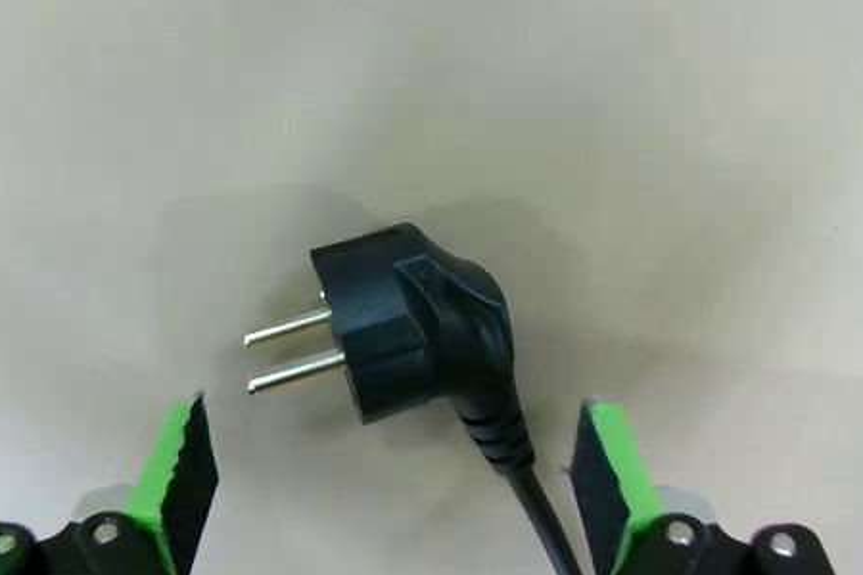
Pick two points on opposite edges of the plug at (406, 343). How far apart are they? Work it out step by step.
Actual size ≈ 3.6 cm
Edges: (383, 417), (438, 245)
Size in pixels = √((438 − 383)² + (417 − 245)²) = 181 px
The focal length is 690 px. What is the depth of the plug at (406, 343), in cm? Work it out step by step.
Depth = focal length × actual size ÷ size in pixels = 690 × 3.6 ÷ 181 = 13.7 cm
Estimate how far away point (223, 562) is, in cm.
18.3
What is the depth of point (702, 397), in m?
0.16
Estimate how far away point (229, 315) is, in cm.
15.8
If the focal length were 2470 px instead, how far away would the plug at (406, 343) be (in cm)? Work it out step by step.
Depth = focal length × actual size ÷ size in pixels = 2470 × 3.6 ÷ 181 = 49.1 cm
